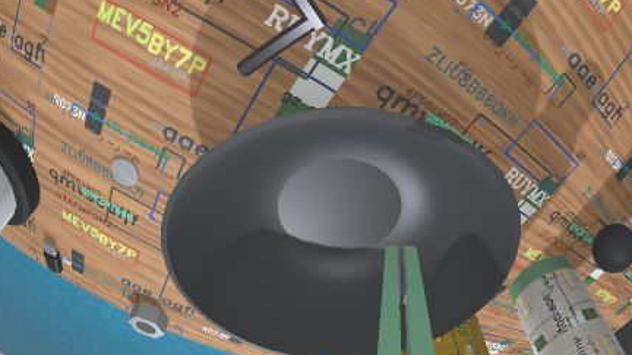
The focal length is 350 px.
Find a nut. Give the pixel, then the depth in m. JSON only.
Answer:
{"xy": [151, 317], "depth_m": 0.270}

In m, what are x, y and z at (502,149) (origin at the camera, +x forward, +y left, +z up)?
(0.181, -0.108, 0.016)

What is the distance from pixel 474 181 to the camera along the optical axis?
15.1 cm

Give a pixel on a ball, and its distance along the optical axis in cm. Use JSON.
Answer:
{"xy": [615, 247], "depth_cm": 19.1}

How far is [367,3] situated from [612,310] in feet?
1.545

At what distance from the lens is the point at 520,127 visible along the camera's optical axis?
17.2 centimetres

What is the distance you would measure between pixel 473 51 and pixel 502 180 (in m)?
0.069

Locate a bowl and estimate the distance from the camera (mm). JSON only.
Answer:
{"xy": [329, 225], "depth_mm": 210}

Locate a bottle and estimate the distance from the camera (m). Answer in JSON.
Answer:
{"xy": [575, 346], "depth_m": 0.171}

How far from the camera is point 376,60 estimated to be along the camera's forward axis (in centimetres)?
15.6

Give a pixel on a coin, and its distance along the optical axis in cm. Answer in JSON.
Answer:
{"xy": [125, 171], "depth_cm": 19.5}

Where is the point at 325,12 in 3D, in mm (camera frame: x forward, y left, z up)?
(144, -3, 74)

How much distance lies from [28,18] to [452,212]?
276 millimetres

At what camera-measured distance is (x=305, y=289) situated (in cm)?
22.5

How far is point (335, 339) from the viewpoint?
21.6 cm

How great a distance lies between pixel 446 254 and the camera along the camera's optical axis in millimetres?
196

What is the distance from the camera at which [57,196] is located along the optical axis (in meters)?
0.213

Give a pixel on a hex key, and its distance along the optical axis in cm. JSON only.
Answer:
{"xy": [287, 35], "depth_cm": 14.4}

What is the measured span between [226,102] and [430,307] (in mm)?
172

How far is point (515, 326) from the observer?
299mm
